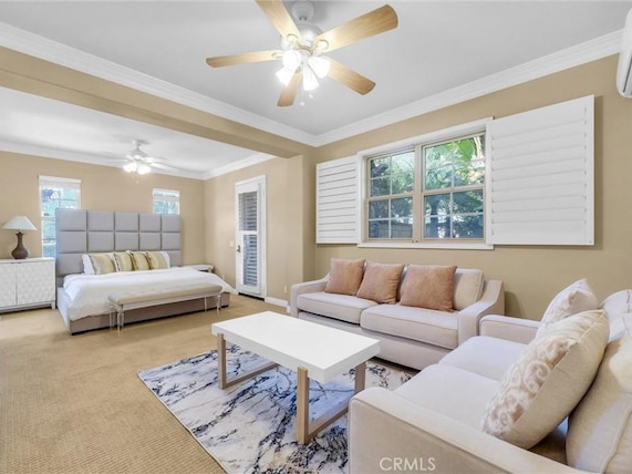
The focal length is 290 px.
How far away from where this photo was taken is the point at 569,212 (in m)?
2.51

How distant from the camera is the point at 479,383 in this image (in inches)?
56.3

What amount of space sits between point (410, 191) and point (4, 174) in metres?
6.08

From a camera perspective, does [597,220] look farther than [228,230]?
No

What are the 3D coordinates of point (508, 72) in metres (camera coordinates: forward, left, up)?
(2.79, -1.79, 1.53)

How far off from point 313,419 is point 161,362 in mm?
1655

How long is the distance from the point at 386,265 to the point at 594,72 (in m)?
2.37

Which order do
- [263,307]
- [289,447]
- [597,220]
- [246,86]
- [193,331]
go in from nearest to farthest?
[289,447]
[597,220]
[246,86]
[193,331]
[263,307]

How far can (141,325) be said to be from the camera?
12.5 ft

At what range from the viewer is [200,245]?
269 inches

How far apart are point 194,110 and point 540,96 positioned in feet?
11.0

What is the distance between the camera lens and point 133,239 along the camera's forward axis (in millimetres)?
5567

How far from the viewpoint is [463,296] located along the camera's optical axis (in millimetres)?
2814

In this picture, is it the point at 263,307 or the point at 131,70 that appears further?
the point at 263,307

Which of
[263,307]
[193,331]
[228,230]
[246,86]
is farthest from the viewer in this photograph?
[228,230]

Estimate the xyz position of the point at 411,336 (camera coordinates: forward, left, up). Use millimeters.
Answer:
(2467, -786, -824)

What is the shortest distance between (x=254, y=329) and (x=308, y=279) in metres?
2.24

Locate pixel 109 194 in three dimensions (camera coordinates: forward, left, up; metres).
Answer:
(5.43, 3.93, 0.81)

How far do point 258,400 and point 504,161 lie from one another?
2.99 meters

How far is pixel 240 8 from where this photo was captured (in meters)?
1.97

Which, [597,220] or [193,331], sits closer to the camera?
[597,220]

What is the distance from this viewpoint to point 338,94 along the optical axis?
3.18 metres

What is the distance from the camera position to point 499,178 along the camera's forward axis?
287 cm
